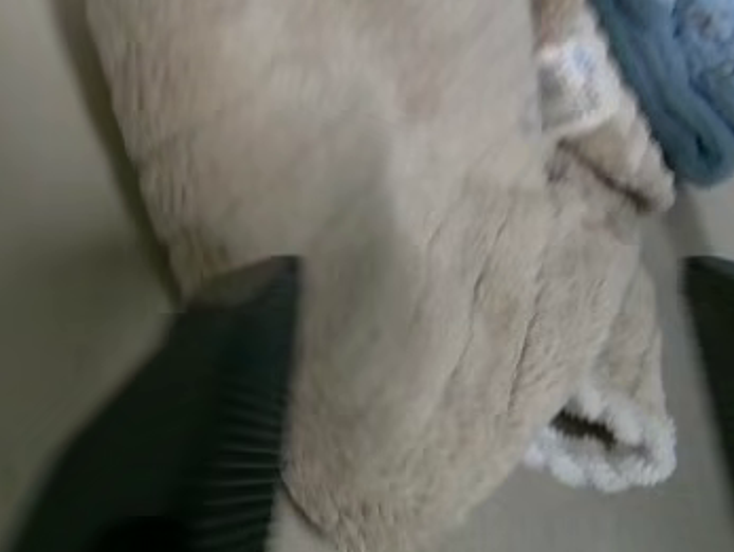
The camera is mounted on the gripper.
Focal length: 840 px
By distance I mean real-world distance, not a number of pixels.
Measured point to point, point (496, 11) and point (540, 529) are 11.8 cm apart.
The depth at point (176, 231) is 12.5 cm.
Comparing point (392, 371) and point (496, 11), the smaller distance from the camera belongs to point (392, 371).
